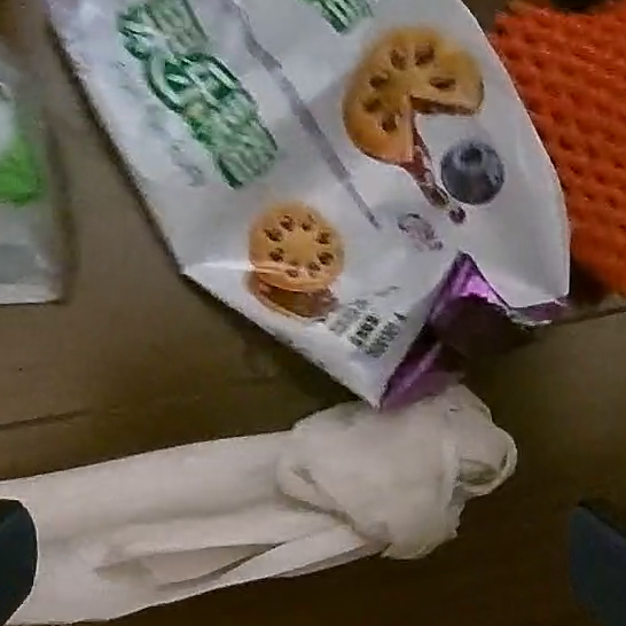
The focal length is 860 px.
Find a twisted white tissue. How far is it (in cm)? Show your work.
Pixel: (187, 521)
Endpoints: (227, 439), (255, 580)
Size in pixels = √((255 − 227)² + (580 − 439)²) = 144 px
Real size ≈ 4.0 cm
Depth = focal length × real size ÷ size in pixels = 860 × 4.0 ÷ 144 = 23.9 cm
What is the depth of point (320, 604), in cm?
24.5
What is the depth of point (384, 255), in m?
0.236
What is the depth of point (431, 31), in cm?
23.4
